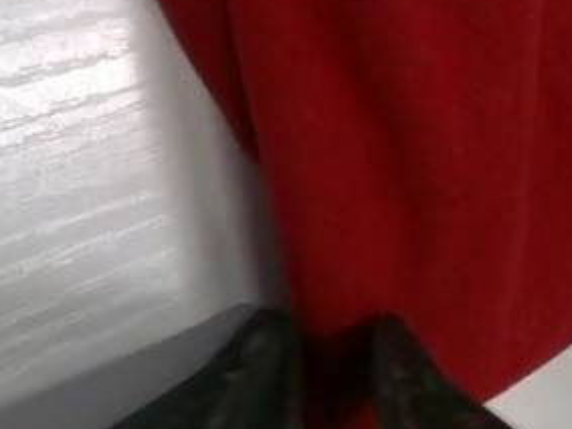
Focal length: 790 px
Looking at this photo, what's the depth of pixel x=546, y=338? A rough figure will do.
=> 7 in
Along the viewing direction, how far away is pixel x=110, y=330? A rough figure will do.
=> 5 in
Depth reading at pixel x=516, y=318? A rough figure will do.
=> 7 in
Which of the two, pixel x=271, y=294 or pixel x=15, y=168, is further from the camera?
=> pixel x=271, y=294
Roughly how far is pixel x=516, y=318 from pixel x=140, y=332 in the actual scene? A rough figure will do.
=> 3 in
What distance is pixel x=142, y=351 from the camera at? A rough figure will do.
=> 5 in
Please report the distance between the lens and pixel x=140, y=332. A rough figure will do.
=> 5 in
